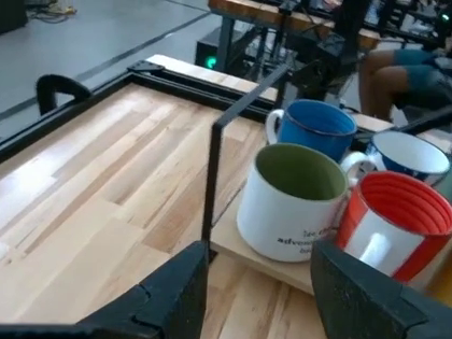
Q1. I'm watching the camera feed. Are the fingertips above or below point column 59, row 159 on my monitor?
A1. In the camera image, the fingertips are below point column 59, row 159.

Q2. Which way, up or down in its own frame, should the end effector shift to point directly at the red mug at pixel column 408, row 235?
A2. It's down in the gripper's frame.

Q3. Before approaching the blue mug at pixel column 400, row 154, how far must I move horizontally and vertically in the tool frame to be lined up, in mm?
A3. You'd move 165mm right and 27mm down.

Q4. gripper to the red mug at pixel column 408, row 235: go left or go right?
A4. Right.

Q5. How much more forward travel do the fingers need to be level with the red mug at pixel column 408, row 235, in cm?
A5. Around 14.7cm forward.

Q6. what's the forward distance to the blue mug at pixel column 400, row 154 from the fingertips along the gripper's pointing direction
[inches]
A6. The blue mug at pixel column 400, row 154 is 10.2in ahead.

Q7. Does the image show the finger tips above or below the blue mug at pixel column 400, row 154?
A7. In the image, the finger tips are below the blue mug at pixel column 400, row 154.

